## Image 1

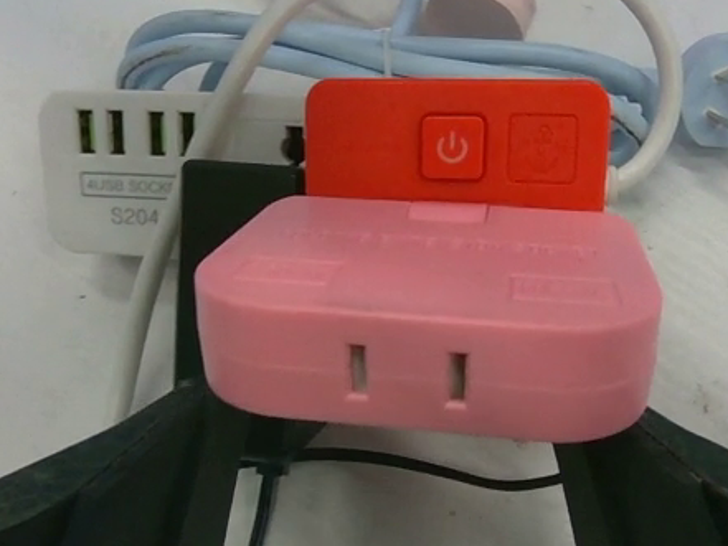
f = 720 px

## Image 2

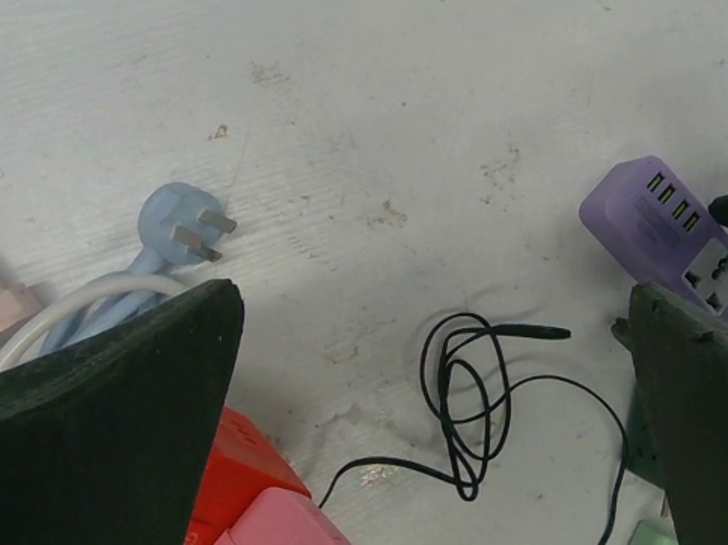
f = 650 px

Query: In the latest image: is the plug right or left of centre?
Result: Left.
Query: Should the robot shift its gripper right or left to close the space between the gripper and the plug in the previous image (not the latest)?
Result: Right.
